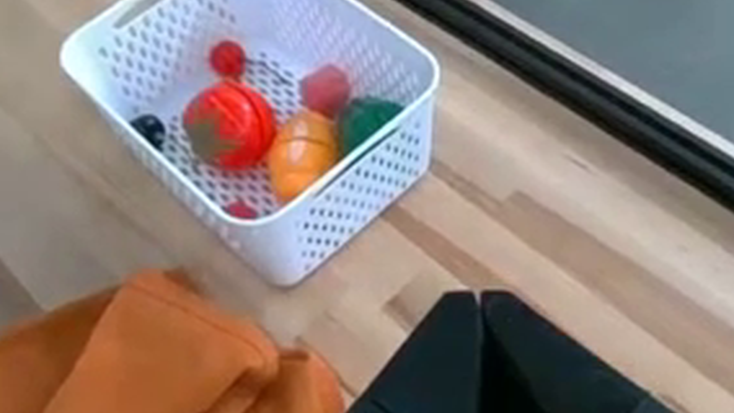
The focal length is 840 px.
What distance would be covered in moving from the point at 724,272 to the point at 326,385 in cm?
22.9

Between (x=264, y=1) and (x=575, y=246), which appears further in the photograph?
(x=264, y=1)

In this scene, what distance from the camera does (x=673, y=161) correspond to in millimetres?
500

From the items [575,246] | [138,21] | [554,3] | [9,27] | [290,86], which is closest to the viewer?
[575,246]

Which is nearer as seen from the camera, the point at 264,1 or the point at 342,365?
the point at 342,365

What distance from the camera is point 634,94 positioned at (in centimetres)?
52.7

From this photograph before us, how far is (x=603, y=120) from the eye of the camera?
52.3 centimetres

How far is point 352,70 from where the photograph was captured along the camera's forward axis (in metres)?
0.531

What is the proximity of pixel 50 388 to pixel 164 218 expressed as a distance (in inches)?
4.92

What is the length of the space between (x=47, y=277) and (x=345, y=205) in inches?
7.41

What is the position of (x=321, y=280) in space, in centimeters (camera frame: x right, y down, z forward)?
(-2.5, 4.2, 49.0)

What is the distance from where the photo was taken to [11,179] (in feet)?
1.826

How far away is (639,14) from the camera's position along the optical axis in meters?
1.750

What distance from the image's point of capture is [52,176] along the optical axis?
1.818ft

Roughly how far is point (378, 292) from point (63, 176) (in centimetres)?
22.6

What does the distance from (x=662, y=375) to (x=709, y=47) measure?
142.1 centimetres

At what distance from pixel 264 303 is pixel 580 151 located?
0.701 ft

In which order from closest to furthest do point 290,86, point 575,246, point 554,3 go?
1. point 575,246
2. point 290,86
3. point 554,3

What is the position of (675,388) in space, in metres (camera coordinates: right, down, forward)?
(0.160, 0.094, 0.430)

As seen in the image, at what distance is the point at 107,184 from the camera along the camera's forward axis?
54.6 cm

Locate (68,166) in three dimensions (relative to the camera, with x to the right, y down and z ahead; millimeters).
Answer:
(-194, -26, 559)

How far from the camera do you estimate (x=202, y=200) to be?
0.430 meters

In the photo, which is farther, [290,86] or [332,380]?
[290,86]
